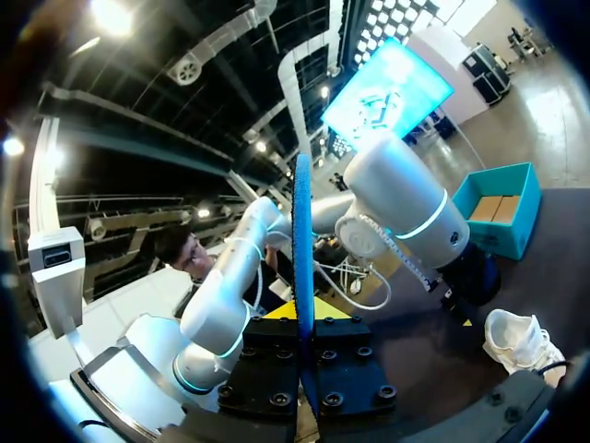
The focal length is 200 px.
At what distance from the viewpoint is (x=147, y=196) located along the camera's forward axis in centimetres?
378.4

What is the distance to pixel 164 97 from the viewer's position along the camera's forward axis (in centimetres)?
243.3

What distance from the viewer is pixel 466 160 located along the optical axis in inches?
100.42

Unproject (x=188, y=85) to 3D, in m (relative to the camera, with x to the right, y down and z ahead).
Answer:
(-2.473, -2.928, 2.631)

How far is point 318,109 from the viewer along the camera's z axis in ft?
19.914

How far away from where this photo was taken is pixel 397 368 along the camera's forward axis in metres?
0.426

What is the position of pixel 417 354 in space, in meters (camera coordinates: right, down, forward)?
(0.323, 0.379, 0.416)

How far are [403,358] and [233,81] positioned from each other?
519.9 cm

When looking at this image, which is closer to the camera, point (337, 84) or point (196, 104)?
point (196, 104)

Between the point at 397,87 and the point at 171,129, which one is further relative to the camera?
the point at 171,129

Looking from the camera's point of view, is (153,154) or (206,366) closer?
(206,366)

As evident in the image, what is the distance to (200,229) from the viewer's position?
6.034 meters

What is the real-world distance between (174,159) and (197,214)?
2534mm

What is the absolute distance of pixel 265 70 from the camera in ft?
11.774

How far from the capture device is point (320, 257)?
9.187 feet

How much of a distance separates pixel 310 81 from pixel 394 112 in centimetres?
519.1

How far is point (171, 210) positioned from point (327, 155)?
5576 mm
